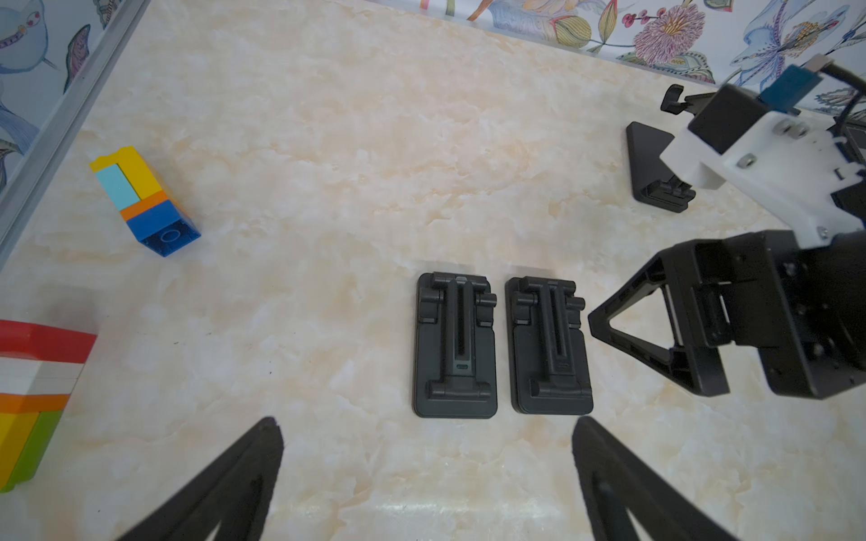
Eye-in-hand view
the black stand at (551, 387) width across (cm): 7.1
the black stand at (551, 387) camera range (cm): 25.1
